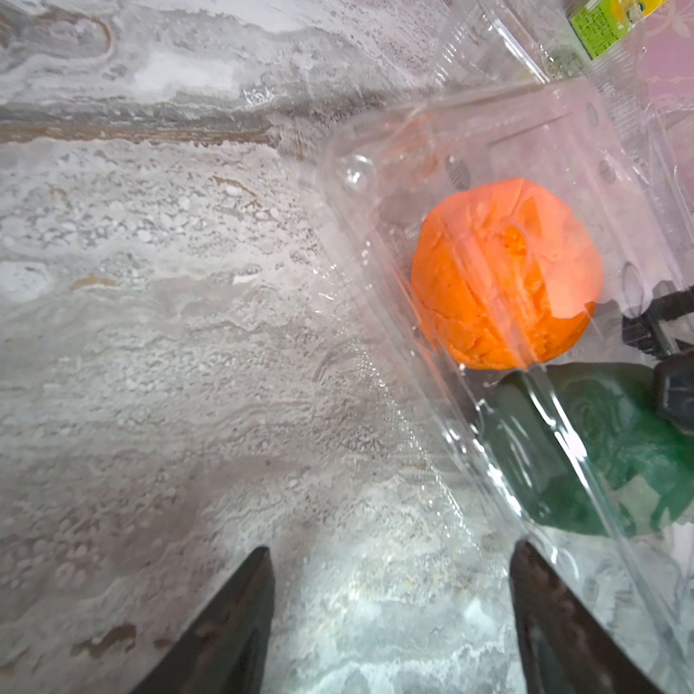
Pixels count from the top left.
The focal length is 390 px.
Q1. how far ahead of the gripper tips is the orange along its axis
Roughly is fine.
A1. Around 6 cm.

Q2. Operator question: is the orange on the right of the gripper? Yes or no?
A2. Yes.

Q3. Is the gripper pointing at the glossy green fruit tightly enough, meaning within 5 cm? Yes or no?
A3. No.

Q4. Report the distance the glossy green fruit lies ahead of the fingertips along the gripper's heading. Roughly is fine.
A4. Around 3 cm.

